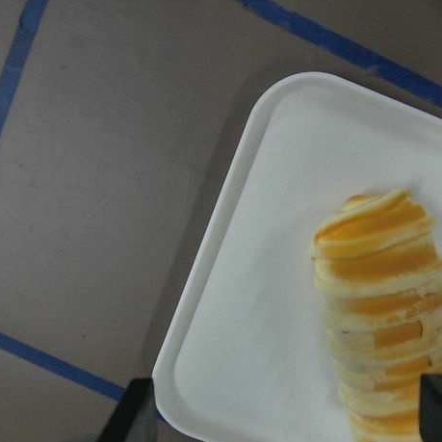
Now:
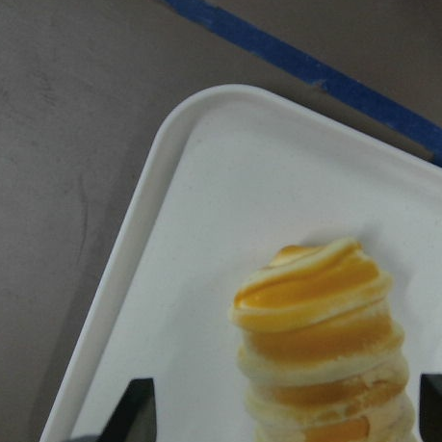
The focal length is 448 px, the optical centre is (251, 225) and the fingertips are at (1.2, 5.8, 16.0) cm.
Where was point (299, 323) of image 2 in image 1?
[369, 250]
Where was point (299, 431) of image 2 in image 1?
[369, 333]
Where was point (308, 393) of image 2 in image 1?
[376, 303]
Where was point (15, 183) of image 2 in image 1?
[133, 156]
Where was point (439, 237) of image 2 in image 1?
out of view
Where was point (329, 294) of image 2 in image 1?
[391, 227]
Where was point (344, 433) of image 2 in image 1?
[404, 333]
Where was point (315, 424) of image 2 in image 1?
[382, 326]
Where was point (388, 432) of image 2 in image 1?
[436, 334]
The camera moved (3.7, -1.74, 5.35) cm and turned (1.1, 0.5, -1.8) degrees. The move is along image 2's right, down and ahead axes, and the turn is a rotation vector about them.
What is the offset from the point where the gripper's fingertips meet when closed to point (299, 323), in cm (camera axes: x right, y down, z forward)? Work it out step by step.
In image 1: (369, 250)
Lens distortion: small
Without the rotation = (369, 250) rotated by (-1.1, -0.5, 1.8) degrees = (364, 262)
Shift in x = 364 - 299 = 65 px
Pixels from centre = 364 - 251 = 113 px
Depth = (focal length · move right - pixels from centre · move ahead) / shift = (448 · 3.7 - 113 · 5.35) / 65 = (1657.6 - 604.55) / 65 = 1053.05 / 65 = 16.2 cm
Right of the camera = (x - centre x) · depth / focal length = (299 - 251) · 16.2 / 448 = 1.7 cm
Down from the camera = (y - centre y) · depth / focal length = (323 - 225) · 16.2 / 448 = 3.5 cm
Offset = (right, down, depth) - fingertips = (1.7, 3.5, 16.2) - (1.2, 5.8, 16.0) = (0.5, -2.3, 0.2) cm
Between the fingers? no
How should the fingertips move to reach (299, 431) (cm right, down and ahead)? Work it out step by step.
In image 1: (369, 333)
Lens distortion: small
Without the rotation = (369, 333) rotated by (-1.1, -0.5, 1.8) degrees = (362, 346)
Shift in y = 346 - 431 = -85 px
Pixels from centre = 346 - 225 = 121 px
Depth = (focal length · move down - pixels from centre · move ahead) / shift = (448 · (-1.74) - 121 · 5.35) / (-85) = (-779.52 - 647.35) / (-85) = -1426.87 / (-85) = 16.8 cm
Right of the camera = (x - centre x) · depth / focal length = (299 - 251) · 16.8 / 448 = 1.8 cm
Down from the camera = (y - centre y) · depth / focal length = (431 - 225) · 16.8 / 448 = 7.7 cm
Offset = (right, down, depth) - fingertips = (1.8, 7.7, 16.8) - (1.2, 5.8, 16.0) = (0.6, 1.9, 0.8) cm
Between the fingers? no
